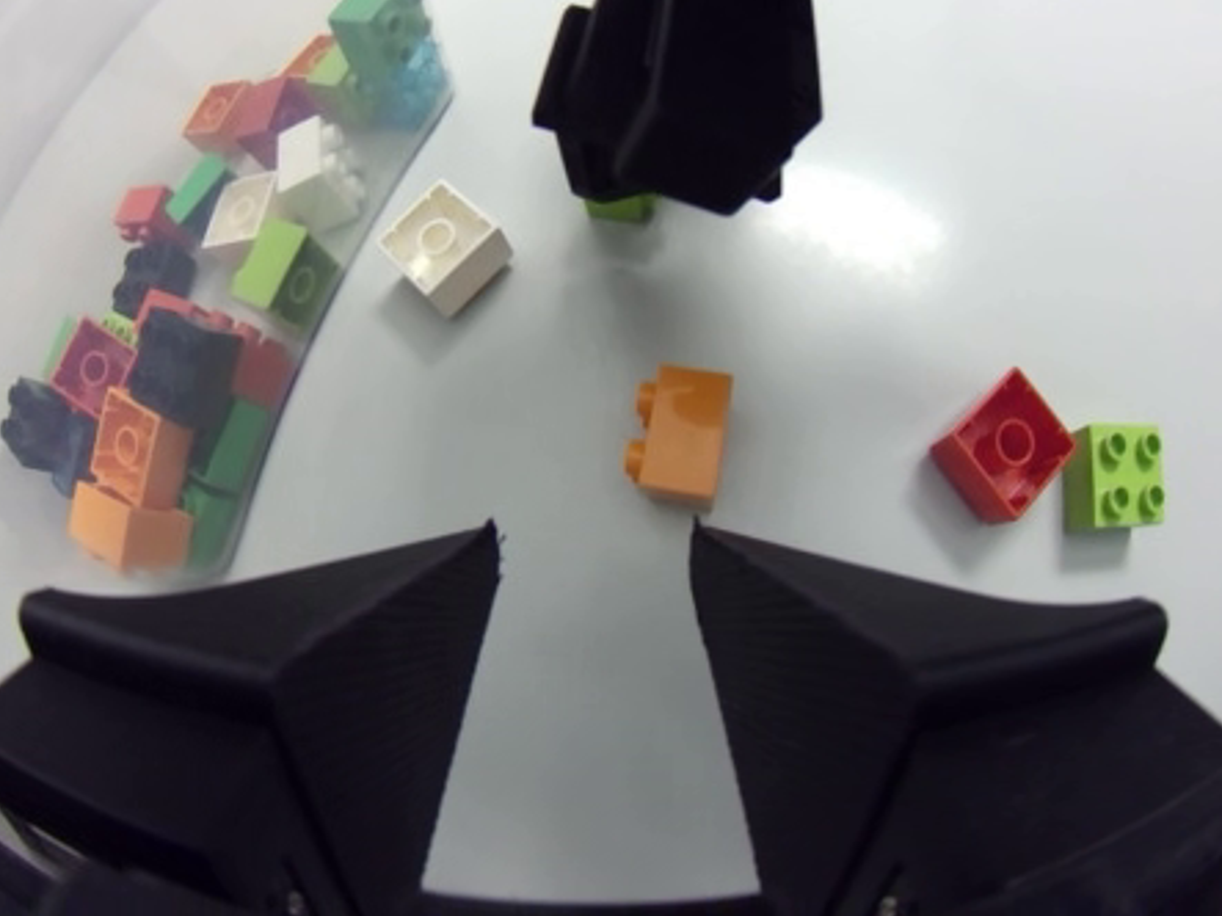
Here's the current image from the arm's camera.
**How wide is the orange brick seen at (679, 437) from the gripper's point of view? Measure in centimeters.**
2.1

**what depth is the red brick seen at (1005, 445) at
Measure in centimeters.**
15.1

**How big is the orange brick seen at (679, 437) along its longest side? Measure in centimeters.**
3.5

**I'd like to know the distance between the orange brick seen at (679, 437) and the red brick seen at (1005, 445). Measure in centimeters.**
9.7

**In this picture, how far from the camera is the green brick seen at (1115, 481)? Measure in centimeters.**
13.6

